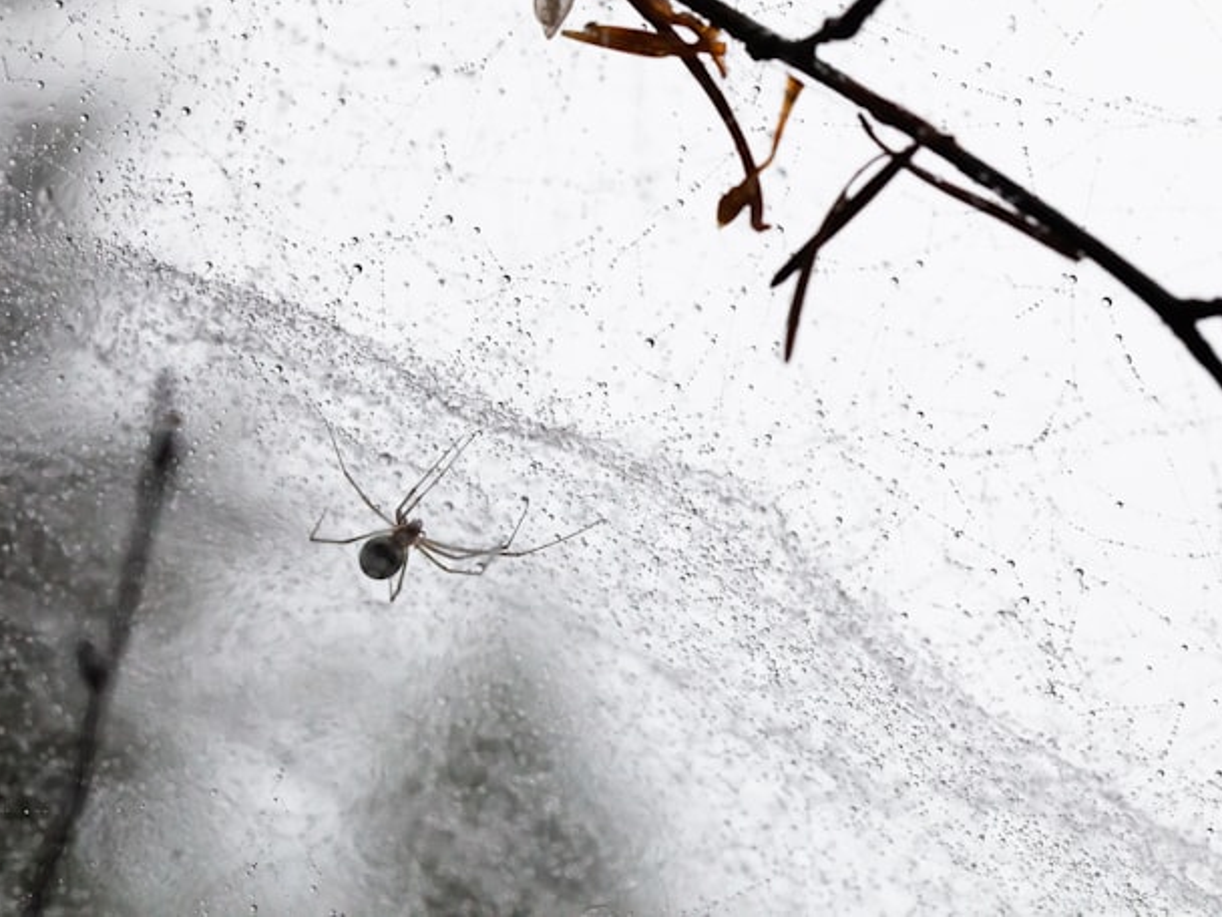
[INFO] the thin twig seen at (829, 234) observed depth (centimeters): 13.0
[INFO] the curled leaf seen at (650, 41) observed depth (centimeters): 14.4
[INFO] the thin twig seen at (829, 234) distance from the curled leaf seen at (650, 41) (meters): 0.024
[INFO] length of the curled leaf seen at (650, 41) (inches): 0.5
